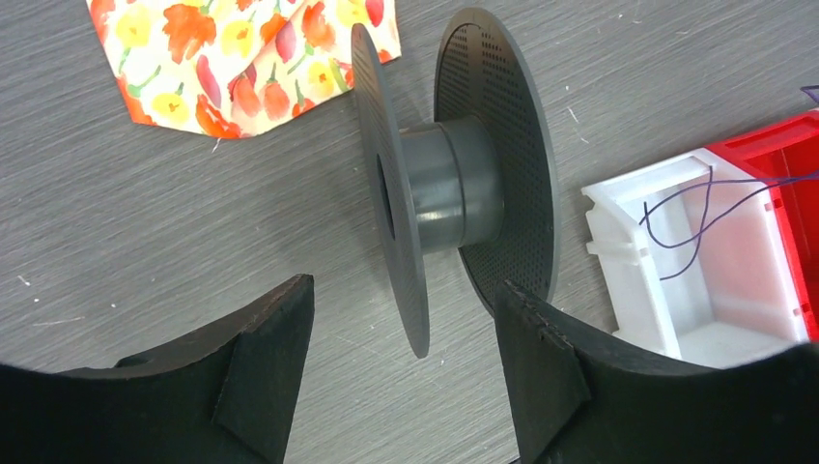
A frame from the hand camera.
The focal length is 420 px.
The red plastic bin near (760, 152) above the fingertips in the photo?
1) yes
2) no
1
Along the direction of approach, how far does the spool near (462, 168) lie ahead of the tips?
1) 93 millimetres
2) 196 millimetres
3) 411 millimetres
1
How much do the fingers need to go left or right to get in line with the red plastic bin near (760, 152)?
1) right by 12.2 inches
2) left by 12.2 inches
1
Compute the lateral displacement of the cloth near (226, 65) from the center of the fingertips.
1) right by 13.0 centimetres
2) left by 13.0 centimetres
2
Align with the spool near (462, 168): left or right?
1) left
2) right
2
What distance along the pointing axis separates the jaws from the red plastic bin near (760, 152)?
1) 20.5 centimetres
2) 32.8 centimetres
1
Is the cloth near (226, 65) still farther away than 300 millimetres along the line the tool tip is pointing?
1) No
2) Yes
1
